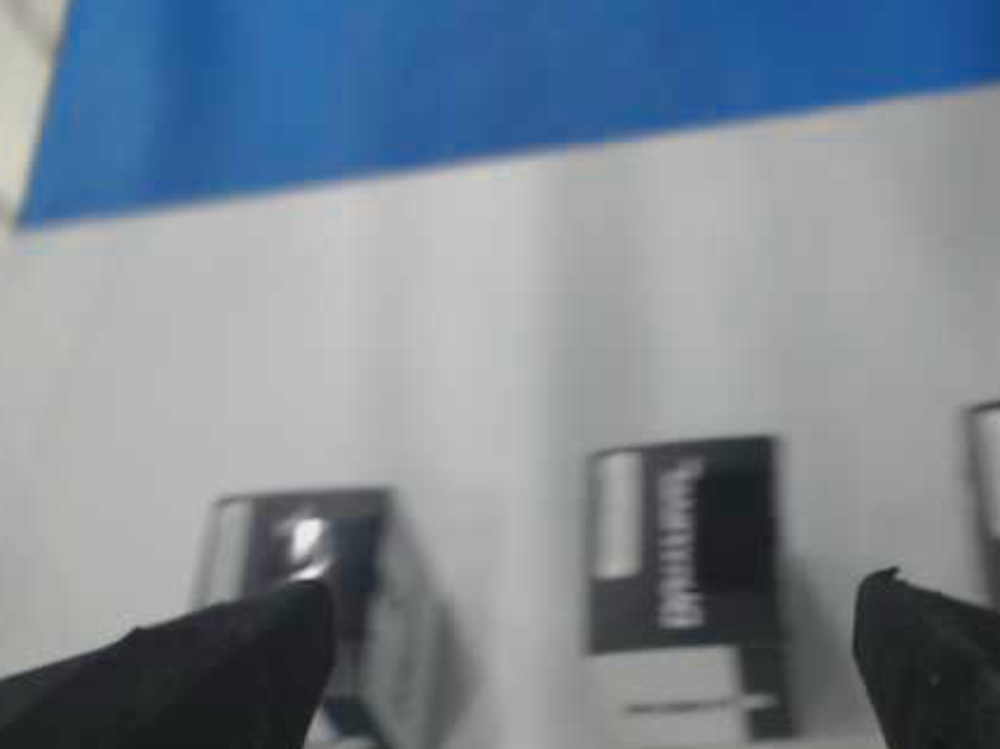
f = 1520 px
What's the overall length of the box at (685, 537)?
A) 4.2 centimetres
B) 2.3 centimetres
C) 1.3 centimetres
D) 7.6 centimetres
D
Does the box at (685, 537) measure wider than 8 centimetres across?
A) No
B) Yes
A
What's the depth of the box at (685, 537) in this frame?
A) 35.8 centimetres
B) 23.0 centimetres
A
